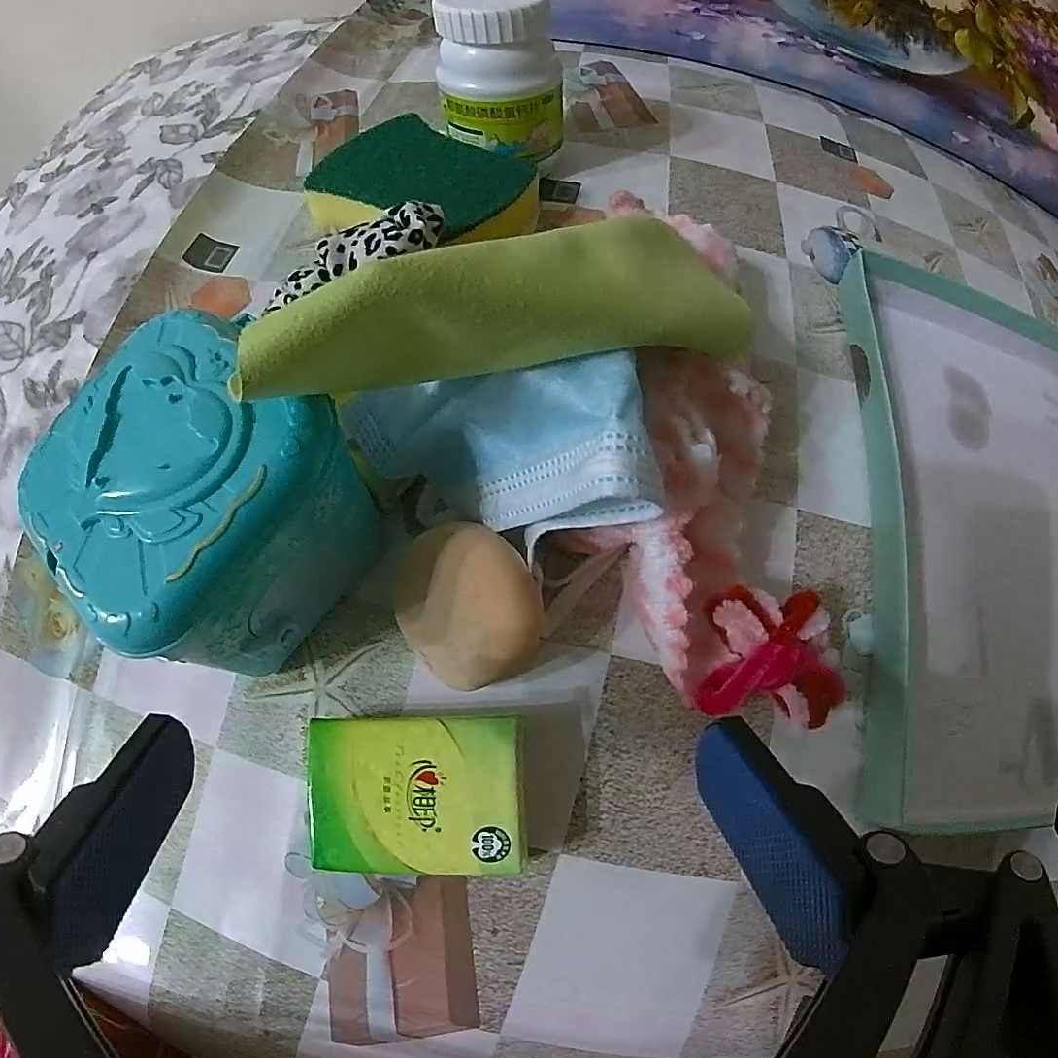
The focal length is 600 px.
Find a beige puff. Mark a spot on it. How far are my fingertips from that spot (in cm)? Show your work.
Where the fingertips would meet: at (439, 706), depth ≈ 13.1 cm
Beige puff: at (467, 608), depth ≈ 17.3 cm
Ahead = object depth − fingertip depth = 17.3 − 13.1 = 4.2 cm
Right of the fingertips ≈ 0.8 cm
Down from the fingertips ≈ -1.8 cm
Distance = √(ahead² + right² + down²) = √(4.2² + 0.8² + (-1.8)²) = 4.6 cm
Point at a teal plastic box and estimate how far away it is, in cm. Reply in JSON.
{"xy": [191, 505], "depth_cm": 13.2}
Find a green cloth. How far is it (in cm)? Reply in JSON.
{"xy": [493, 311], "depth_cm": 13.4}
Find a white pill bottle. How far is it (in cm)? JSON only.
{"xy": [498, 74], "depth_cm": 20.1}
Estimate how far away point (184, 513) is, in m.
0.131
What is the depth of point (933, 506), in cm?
19.2
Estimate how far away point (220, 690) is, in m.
0.216
